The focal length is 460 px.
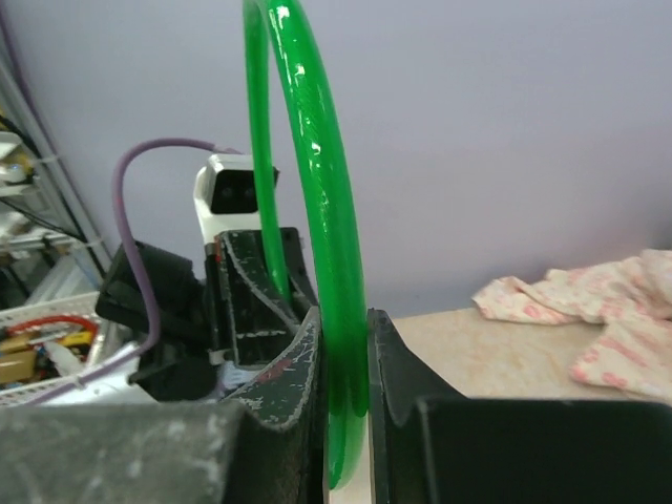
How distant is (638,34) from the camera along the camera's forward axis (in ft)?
1.94

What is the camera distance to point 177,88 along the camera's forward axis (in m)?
0.61

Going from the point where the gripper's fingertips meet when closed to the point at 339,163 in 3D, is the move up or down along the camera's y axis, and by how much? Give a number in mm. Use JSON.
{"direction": "up", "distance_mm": 43}

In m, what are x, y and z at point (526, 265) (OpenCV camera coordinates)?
(0.348, 0.024, 0.804)

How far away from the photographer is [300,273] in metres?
0.34

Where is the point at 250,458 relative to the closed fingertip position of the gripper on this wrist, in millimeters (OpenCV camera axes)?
(-13, -7, -116)

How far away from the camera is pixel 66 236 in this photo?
0.71 m

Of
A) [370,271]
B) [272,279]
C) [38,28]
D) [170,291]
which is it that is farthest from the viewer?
[370,271]

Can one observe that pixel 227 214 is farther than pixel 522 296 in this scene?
No

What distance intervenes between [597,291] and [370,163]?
1.333ft

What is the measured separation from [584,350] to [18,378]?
89.7cm

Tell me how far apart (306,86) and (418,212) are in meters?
0.64

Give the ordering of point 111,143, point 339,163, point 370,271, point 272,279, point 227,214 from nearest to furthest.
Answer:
point 339,163 → point 272,279 → point 227,214 → point 111,143 → point 370,271

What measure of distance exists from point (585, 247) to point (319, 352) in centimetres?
82.1

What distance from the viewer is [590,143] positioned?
0.68 metres

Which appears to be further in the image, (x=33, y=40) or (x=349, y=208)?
(x=33, y=40)

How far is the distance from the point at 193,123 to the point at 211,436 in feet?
2.16

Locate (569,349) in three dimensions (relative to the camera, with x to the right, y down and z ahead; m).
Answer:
(0.366, 0.152, 0.682)

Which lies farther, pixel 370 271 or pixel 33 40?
pixel 370 271

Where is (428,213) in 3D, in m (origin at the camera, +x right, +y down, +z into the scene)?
(0.154, -0.063, 0.739)

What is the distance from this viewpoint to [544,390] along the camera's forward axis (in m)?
0.63

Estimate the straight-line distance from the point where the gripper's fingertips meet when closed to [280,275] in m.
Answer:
0.17

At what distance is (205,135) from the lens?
25.39 inches

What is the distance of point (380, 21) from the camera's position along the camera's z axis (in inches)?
22.79

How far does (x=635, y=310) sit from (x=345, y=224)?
28.12 inches

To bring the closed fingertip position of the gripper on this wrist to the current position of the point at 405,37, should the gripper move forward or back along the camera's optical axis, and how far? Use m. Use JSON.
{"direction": "forward", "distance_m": 0.441}

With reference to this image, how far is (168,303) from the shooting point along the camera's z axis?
385 mm
